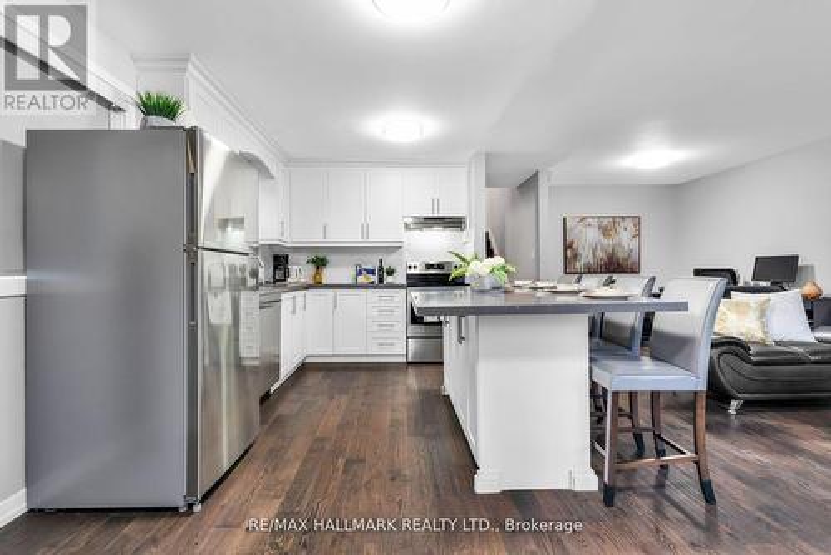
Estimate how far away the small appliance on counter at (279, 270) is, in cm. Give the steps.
Edge pixels: (280, 253), (280, 282)
Physical size: about 34.3 cm
Size in pixels = 282 - 253 = 29 px
Focal length: about 440 px
Depth = focal length * physical size / size in pixels = 440 * 34.3 / 29 = 520.4 cm
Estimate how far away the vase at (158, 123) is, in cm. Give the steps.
Edge pixels: (139, 125), (177, 123)
Physical size: about 17.9 cm
Size in pixels = sqrt((177 - 139)^2 + (125 - 123)^2) = 38 px
Depth = focal length * physical size / size in pixels = 440 * 17.9 / 38 = 207.3 cm
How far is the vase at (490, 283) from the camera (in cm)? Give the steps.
Edge pixels: (470, 285), (504, 281)
Physical size: about 22.2 cm
Size in pixels = sqrt((504 - 470)^2 + (285 - 281)^2) = 34 px
Depth = focal length * physical size / size in pixels = 440 * 22.2 / 34 = 287.3 cm
